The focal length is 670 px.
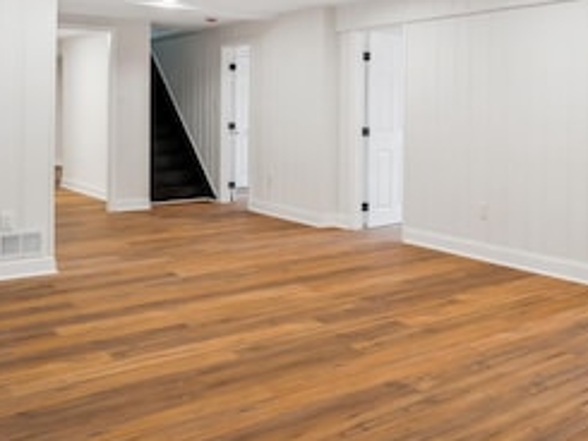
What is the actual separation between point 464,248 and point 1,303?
140 inches

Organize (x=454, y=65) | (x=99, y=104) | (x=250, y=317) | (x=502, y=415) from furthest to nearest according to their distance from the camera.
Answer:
(x=99, y=104)
(x=454, y=65)
(x=250, y=317)
(x=502, y=415)

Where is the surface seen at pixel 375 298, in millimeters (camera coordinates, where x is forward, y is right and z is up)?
(4924, 617, -544)

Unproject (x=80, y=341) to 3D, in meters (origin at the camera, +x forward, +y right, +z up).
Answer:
(4.42, -1.13, -0.65)

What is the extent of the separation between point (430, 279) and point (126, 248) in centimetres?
322

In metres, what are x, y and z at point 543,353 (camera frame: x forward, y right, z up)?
(3.61, 1.37, -0.74)

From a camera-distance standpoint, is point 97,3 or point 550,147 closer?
point 550,147

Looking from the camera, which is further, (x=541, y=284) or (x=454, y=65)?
(x=454, y=65)

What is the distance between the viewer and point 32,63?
5815 mm

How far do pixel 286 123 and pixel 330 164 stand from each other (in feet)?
3.31

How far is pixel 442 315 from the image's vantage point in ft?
14.5

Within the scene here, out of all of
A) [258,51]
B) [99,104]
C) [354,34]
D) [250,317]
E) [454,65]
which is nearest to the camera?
[250,317]

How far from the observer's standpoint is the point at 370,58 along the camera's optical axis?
762cm

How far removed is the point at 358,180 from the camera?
7.82 metres

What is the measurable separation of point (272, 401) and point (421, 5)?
4.36m

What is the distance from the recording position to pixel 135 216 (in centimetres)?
931

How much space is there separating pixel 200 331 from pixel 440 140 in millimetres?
3056

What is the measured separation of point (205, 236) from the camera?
776 centimetres

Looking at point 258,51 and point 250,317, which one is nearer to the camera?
point 250,317

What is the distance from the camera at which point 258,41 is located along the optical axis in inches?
358

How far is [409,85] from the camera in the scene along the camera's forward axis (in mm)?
6641

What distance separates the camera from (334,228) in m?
7.86

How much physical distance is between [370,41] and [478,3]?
2128mm
